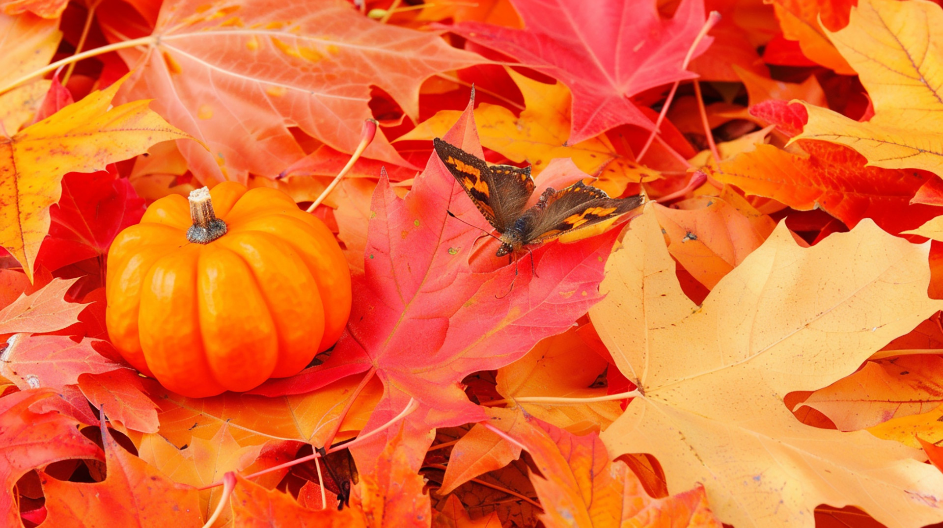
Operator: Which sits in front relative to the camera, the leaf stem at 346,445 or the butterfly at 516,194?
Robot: leaf stem
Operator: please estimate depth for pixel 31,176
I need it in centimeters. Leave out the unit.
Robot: 26.8
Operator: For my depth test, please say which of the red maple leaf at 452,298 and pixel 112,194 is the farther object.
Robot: pixel 112,194
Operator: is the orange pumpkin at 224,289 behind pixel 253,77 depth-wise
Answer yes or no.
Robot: no
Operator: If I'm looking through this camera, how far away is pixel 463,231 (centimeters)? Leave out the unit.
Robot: 26.1
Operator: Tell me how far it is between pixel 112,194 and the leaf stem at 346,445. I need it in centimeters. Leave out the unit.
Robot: 14.1
